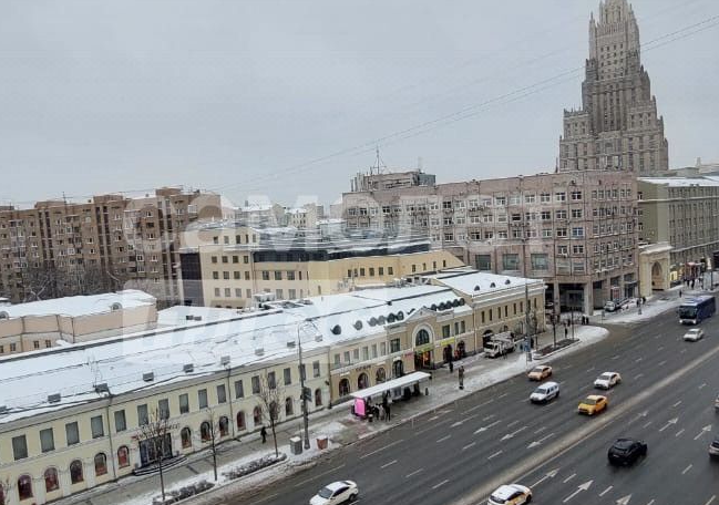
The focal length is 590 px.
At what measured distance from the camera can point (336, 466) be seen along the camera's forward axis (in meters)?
35.4

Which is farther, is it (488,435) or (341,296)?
(341,296)

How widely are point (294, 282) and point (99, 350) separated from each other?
121ft

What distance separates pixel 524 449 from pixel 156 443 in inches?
888

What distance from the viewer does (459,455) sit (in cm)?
3557

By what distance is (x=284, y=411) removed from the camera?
43765mm

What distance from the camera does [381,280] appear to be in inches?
2917

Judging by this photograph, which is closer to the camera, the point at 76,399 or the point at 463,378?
the point at 76,399

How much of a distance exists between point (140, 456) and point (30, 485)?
6.38m

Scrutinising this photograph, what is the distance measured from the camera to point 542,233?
80.3 meters

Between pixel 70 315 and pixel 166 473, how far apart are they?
31631 mm

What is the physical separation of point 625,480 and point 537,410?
1204cm

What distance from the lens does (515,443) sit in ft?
121

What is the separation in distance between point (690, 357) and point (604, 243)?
2761 cm

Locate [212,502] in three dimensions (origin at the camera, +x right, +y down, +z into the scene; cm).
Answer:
(-801, 1342, 3165)

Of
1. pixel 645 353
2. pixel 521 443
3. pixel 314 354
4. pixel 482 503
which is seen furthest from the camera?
pixel 645 353

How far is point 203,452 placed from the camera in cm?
3862

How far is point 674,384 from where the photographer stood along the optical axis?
46.6 m

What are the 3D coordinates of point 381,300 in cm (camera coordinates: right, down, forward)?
(196, 449, 5623)

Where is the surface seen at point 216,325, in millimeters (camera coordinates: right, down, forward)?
(-11411, 5689, 46376)

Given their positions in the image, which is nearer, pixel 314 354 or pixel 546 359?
pixel 314 354

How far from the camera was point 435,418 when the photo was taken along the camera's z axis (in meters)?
43.1

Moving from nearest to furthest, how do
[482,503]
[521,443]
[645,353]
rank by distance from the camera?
1. [482,503]
2. [521,443]
3. [645,353]
